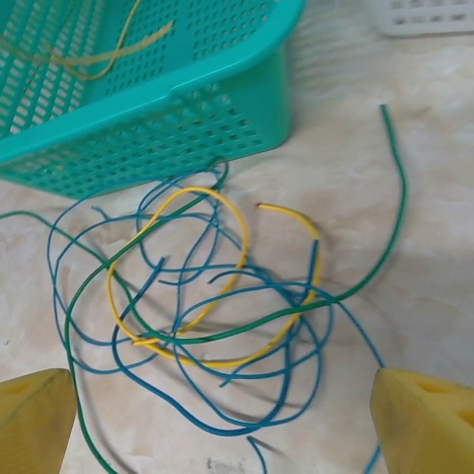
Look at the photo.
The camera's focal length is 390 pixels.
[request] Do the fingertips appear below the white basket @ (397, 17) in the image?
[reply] Yes.
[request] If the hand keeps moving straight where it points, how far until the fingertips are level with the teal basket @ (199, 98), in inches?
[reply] 5.4 in.
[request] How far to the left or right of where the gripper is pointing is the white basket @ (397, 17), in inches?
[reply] 4.2 in right.
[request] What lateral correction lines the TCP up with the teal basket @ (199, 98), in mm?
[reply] 11 mm left.
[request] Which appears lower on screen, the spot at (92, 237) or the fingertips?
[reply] The fingertips.
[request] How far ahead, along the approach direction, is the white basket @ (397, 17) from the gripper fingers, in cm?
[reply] 19.7 cm.
